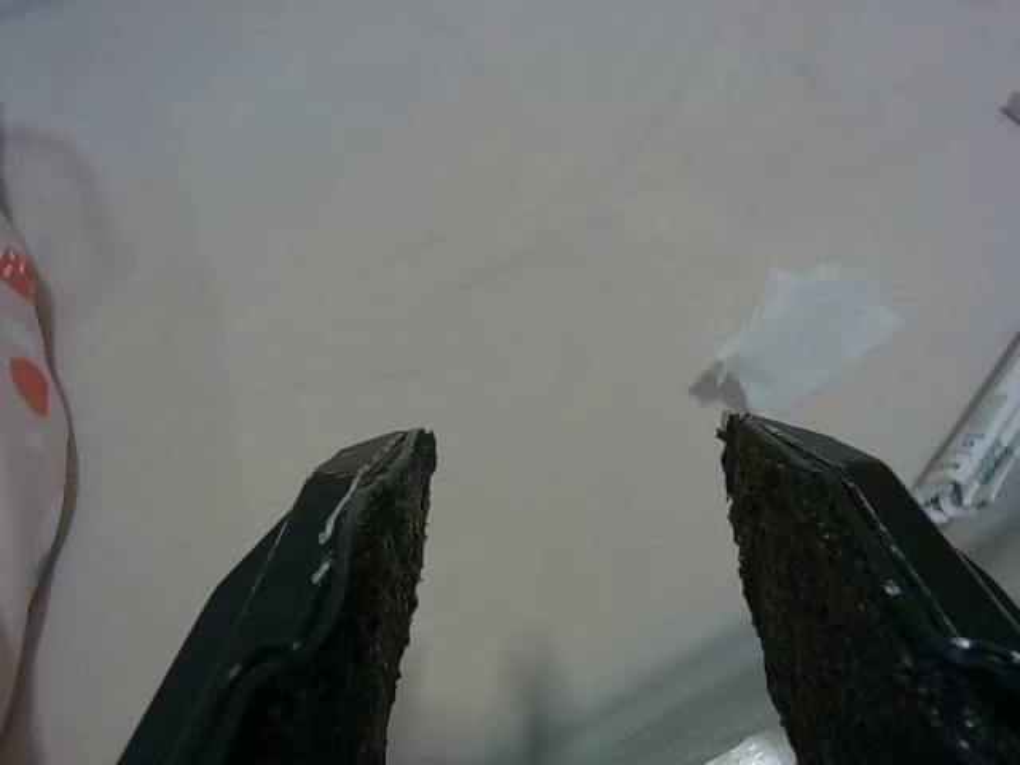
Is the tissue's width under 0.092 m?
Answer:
yes
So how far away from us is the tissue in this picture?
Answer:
I'd estimate 0.343 m.
